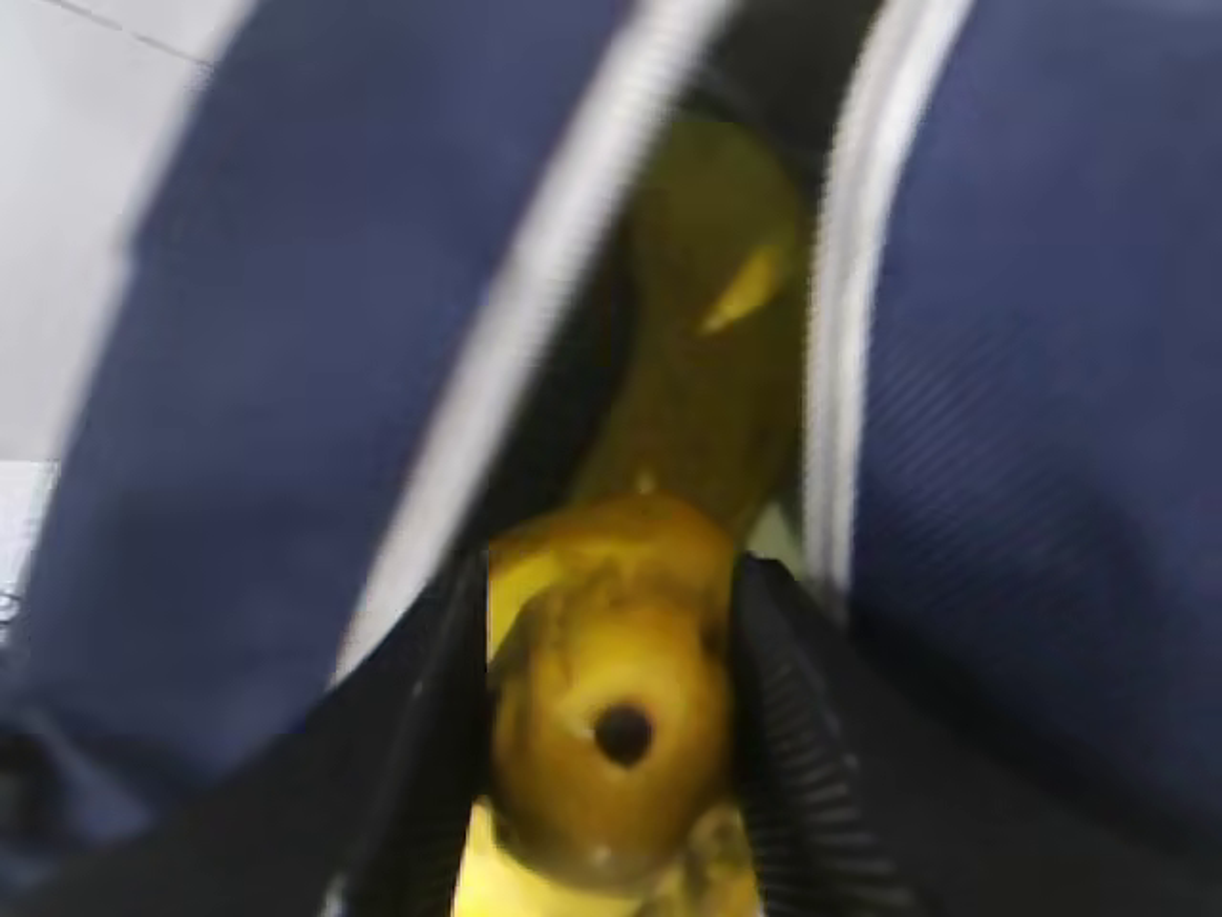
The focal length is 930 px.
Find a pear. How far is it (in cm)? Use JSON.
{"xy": [606, 736], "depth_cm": 9.3}
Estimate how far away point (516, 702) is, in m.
0.096
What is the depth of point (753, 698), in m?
0.102
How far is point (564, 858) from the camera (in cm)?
9.2
